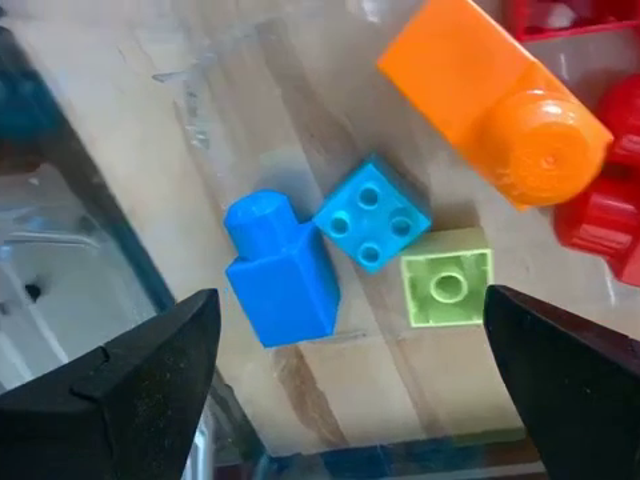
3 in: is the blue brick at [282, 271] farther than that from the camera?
yep
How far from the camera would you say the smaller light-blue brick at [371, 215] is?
I'd estimate 6.3 in.
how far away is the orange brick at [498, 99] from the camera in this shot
The orange brick at [498, 99] sits about 4.6 in away.
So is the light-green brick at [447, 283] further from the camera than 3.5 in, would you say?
yep
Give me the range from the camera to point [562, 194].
About 4.2 in from the camera.
